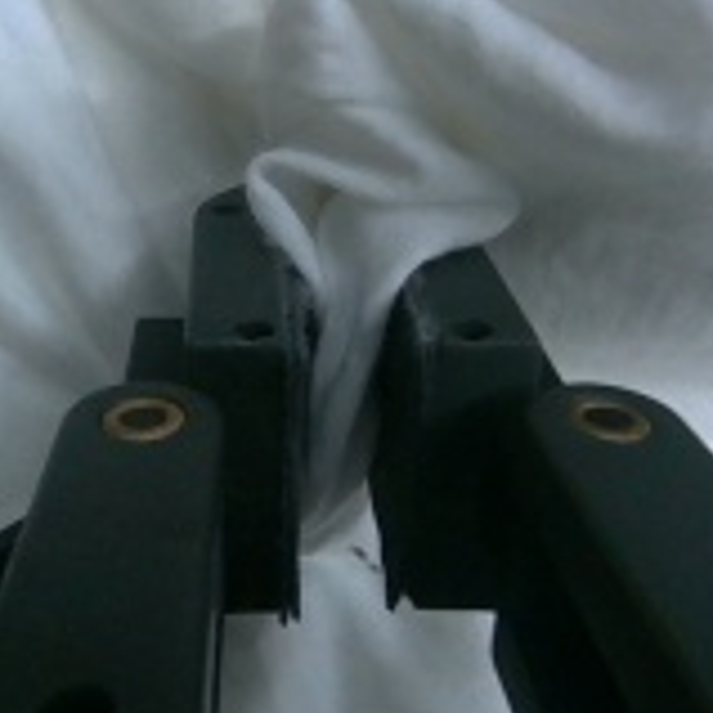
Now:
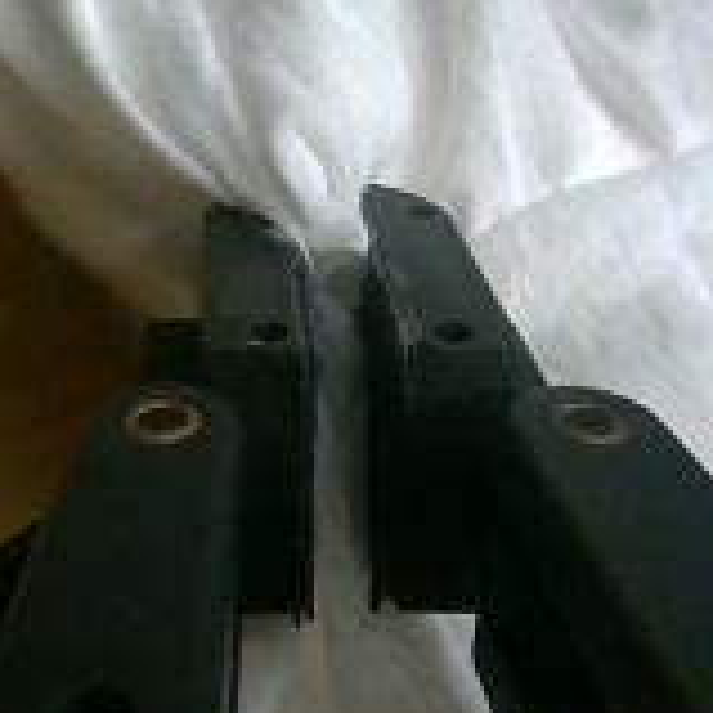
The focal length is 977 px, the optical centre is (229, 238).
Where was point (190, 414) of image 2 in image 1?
on the gripper
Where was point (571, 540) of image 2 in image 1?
on the gripper
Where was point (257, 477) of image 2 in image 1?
on the gripper
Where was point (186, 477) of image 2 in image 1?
on the gripper
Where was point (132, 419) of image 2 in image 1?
on the gripper
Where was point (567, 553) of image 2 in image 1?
on the gripper
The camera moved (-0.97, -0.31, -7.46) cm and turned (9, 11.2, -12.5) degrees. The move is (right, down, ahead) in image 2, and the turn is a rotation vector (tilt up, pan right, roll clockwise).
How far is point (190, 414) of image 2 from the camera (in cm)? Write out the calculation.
Match in image 1: it moves with the camera, so can't triangulate
Depth ≈ 7.4 cm
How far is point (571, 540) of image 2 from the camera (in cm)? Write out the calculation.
Match in image 1: it moves with the camera, so can't triangulate
Depth ≈ 6.1 cm
